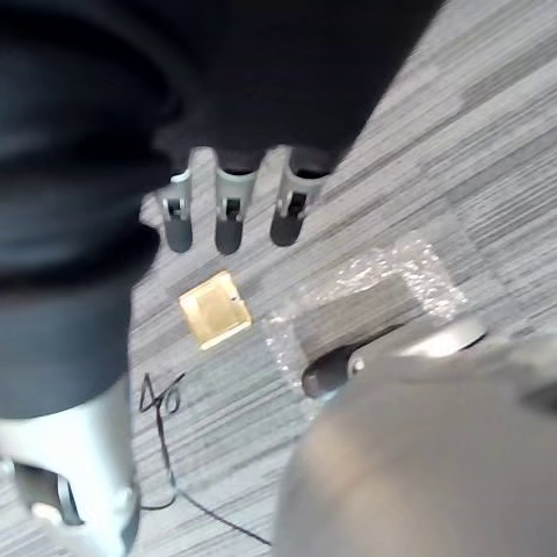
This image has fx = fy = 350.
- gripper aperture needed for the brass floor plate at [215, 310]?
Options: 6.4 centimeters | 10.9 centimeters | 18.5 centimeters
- 10.9 centimeters
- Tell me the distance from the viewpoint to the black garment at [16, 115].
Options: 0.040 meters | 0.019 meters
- 0.040 meters
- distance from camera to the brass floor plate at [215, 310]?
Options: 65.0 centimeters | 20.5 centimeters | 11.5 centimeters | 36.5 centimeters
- 65.0 centimeters
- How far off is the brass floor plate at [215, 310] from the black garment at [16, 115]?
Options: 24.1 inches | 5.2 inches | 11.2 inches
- 24.1 inches
